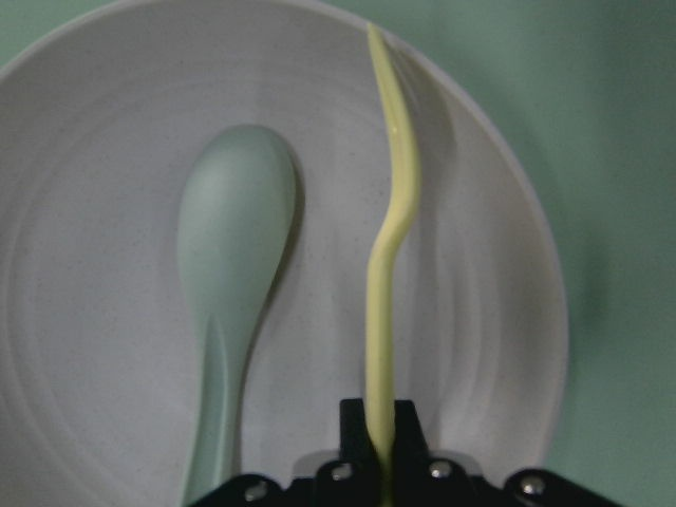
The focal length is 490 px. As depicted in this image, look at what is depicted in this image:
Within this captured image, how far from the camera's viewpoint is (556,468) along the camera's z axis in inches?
6.41

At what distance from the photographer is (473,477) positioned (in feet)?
0.39

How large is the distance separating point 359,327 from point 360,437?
38 millimetres

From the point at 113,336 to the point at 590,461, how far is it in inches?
6.51

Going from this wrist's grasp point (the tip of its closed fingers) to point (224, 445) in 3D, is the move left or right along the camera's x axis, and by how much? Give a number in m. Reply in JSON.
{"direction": "left", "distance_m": 0.051}

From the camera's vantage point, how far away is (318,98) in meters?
0.15

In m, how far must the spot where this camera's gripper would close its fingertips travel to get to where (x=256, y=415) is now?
0.04

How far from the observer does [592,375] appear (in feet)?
0.53

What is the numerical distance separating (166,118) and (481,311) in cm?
11.7

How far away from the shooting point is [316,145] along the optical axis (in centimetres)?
15.4

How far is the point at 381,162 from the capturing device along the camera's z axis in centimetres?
15.3

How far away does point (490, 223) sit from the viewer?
151 mm

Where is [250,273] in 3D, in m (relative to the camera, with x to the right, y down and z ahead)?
(-0.027, 0.005, 0.150)

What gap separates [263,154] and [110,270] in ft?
0.21

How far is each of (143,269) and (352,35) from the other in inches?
3.93

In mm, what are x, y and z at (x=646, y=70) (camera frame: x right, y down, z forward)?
(95, -57, 151)

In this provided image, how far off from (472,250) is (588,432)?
73 millimetres

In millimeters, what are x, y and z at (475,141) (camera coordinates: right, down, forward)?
(41, -35, 149)

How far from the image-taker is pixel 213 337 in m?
0.16

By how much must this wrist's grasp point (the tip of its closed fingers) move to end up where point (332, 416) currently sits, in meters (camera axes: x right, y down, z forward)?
(-0.015, -0.004, 0.003)

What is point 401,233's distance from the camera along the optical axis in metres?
0.15
